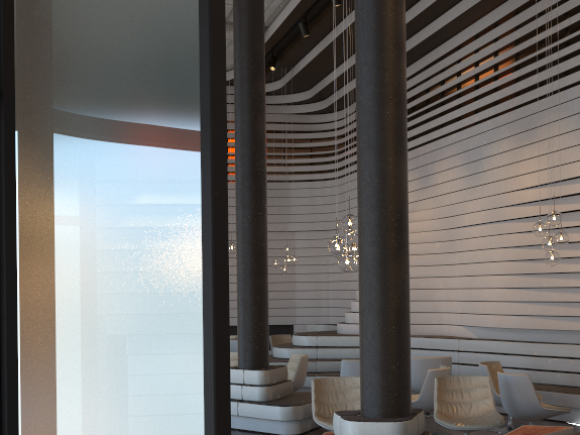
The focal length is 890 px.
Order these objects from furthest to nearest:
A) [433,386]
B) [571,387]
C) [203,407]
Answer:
[571,387], [433,386], [203,407]

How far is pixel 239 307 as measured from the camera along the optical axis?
10.6 meters

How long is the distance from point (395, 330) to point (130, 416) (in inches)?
182

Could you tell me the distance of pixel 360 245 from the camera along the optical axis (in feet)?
21.2

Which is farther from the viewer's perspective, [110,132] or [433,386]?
[433,386]

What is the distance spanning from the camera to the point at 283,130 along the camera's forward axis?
19287mm

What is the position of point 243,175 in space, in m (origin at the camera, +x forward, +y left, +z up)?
(10.69, 0.54, 0.49)

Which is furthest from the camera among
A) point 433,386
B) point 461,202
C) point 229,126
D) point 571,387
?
point 229,126

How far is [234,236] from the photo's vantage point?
18960mm

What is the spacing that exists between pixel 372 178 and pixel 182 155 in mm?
4664

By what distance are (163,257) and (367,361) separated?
469 cm

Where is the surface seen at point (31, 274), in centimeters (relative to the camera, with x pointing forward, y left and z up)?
(194, 54, -12)

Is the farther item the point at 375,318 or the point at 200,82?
the point at 375,318

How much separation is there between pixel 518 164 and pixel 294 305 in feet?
27.9

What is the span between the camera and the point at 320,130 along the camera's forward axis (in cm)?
1931

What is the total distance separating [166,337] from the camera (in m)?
1.80

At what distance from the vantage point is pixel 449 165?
1329 centimetres

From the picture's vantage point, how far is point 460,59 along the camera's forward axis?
13320 millimetres

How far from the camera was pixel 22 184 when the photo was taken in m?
1.96

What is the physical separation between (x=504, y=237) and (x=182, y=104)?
406 inches

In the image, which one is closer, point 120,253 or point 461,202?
point 120,253

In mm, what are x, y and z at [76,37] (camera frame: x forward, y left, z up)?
(1940, 444, 373)

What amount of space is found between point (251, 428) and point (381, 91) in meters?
5.18
